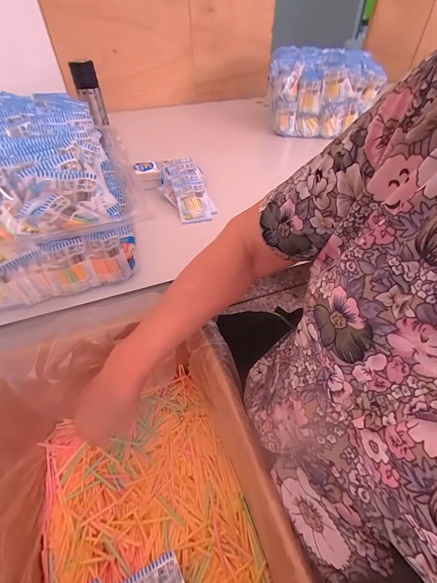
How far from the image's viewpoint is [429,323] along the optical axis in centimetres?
17.2

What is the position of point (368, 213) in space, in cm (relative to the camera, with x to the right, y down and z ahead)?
(12.1, -6.3, 23.3)

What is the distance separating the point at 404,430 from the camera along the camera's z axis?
0.178 metres

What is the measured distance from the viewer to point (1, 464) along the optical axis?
313 millimetres

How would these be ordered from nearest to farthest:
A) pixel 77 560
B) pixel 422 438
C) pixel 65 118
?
pixel 422 438 < pixel 77 560 < pixel 65 118

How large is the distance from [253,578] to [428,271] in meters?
0.395

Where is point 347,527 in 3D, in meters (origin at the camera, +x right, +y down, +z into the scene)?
(0.098, 0.179, 0.219)

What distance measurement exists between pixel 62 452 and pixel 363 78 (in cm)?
115.3

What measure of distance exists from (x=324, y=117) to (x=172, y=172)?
581 millimetres

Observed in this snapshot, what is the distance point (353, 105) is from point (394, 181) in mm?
883

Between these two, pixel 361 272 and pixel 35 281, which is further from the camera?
pixel 35 281

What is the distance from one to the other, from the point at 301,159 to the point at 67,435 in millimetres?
1017

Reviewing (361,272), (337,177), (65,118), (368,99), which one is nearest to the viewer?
(361,272)

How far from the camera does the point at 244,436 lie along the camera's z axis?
302 mm

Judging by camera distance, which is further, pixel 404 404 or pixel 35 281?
pixel 35 281

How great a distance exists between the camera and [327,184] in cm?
25.0

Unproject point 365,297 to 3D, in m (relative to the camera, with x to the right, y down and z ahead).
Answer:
(0.105, 0.004, 0.204)

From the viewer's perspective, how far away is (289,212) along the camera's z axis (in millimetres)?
278

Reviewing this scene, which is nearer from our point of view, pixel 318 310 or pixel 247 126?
pixel 318 310

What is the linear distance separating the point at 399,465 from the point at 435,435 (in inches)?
1.22

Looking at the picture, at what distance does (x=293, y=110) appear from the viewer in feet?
3.046

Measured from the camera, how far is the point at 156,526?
385 mm

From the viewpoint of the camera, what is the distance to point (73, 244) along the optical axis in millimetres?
393
